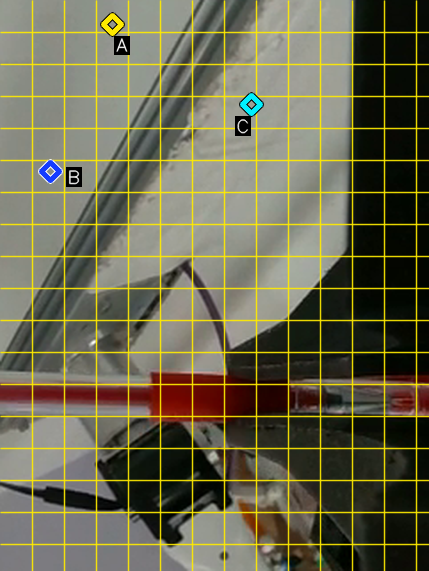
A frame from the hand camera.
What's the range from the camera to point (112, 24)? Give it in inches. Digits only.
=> 11.9
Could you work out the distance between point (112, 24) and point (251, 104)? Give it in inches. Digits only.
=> 5.5
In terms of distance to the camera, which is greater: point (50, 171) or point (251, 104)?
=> point (251, 104)
